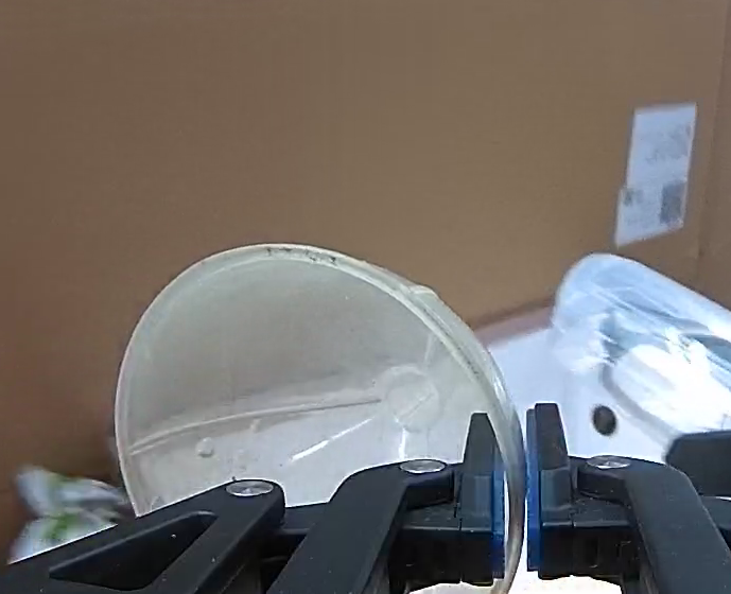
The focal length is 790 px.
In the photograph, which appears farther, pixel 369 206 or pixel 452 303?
pixel 452 303

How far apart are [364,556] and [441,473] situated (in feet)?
0.093

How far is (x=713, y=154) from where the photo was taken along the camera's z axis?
53.7 cm

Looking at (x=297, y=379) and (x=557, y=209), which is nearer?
(x=297, y=379)

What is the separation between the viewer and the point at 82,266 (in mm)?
308

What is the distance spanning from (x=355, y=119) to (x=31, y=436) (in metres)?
0.202

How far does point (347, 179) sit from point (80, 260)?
0.129 m

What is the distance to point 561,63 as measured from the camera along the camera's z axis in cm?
41.7

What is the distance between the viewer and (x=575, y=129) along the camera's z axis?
0.442m

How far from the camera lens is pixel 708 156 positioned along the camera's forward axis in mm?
536

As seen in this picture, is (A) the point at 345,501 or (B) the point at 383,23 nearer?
(A) the point at 345,501

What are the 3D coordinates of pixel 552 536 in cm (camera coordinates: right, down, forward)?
(2.4, 3.2, 10.0)

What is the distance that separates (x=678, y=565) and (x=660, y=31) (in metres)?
0.457

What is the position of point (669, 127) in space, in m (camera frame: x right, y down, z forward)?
(0.202, -0.113, 0.496)

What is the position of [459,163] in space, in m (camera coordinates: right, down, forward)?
(0.048, -0.068, 0.402)

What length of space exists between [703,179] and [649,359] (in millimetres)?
374

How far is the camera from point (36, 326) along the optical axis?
0.998ft

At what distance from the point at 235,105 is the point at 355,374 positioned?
0.659 ft

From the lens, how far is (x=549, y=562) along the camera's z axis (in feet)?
0.333

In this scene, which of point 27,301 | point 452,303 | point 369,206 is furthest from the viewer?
point 452,303

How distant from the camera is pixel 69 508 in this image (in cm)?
31.2

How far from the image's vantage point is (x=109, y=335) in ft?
1.064

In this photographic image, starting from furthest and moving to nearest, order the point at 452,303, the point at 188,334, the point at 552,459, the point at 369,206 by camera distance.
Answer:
the point at 452,303 → the point at 369,206 → the point at 188,334 → the point at 552,459
